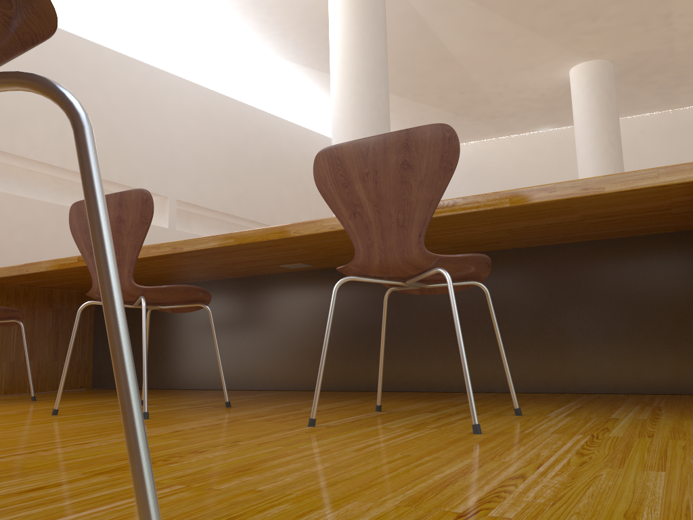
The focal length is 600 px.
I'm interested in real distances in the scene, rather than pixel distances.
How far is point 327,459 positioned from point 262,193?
17.2 feet

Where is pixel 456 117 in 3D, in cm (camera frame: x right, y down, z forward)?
(137, -177, 748)

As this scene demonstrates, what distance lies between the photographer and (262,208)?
19.9 ft

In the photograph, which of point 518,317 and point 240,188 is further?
point 240,188

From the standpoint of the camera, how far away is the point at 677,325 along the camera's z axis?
81.1 inches

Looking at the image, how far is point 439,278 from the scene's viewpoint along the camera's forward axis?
1.56m

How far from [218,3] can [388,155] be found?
4239 mm

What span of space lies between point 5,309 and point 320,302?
4.42 ft

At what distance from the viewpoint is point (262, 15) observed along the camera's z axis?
5.21 metres

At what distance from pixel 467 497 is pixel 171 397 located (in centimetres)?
210

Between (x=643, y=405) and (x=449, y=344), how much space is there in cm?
86

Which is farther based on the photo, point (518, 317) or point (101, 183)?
point (518, 317)

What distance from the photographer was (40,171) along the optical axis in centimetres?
418

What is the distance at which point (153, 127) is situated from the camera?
488 cm

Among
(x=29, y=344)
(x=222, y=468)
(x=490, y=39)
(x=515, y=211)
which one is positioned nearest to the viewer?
(x=222, y=468)

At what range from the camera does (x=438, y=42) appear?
5718mm

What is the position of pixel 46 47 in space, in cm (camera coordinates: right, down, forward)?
(-204, -144, 409)

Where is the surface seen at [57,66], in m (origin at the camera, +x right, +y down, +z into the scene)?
(-2.00, -1.34, 4.15)

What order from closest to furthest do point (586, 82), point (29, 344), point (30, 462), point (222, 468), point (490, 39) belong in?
point (222, 468), point (30, 462), point (29, 344), point (490, 39), point (586, 82)

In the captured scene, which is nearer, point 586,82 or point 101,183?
point 101,183

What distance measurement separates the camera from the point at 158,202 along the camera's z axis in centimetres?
500

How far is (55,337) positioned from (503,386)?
2.42 m

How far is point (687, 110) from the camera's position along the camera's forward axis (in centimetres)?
712
